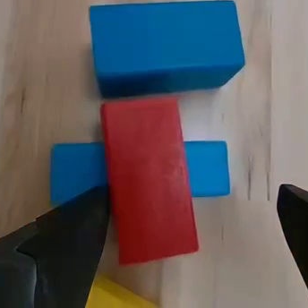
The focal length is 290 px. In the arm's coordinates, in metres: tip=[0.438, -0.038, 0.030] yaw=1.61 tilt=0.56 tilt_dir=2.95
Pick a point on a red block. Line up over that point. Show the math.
Red block: at (147, 179)
Spot straight below the gripper: (194, 197)
Gap right in the image ≈ -0.018 m
Gap up in the image ≈ 0.007 m
Image right, in the arm's axes = (cos(yaw), sin(yaw)) = (cos(1.61), sin(1.61)) = (-0.039, 0.999)
Image up, in the arm's axes = (-sin(yaw), cos(yaw)) = (-0.999, -0.039)
Move = gap right × image right + gap up × image up = -0.018 × (-0.039, 0.999) + 0.007 × (-0.999, -0.039) = (-0.006, -0.018) m
Goal = tip + move = (0.438, -0.038) + (-0.006, -0.018) = (0.432, -0.056) m
Distance to move = √((-0.006)² + (-0.018)²) = 0.019 m
Lined up already (within 0.02 m)? 0.019 < 0.02, so yes
